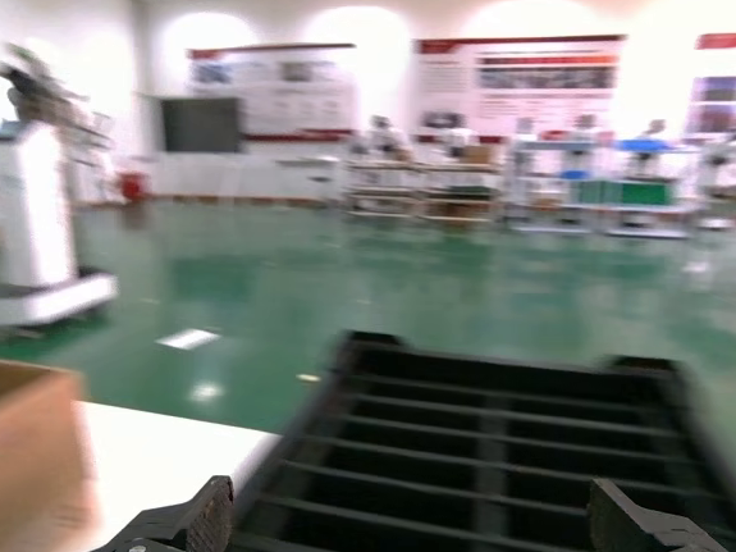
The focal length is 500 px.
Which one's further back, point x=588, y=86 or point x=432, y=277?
Point x=588, y=86

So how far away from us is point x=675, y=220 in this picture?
5.23 meters

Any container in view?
Yes

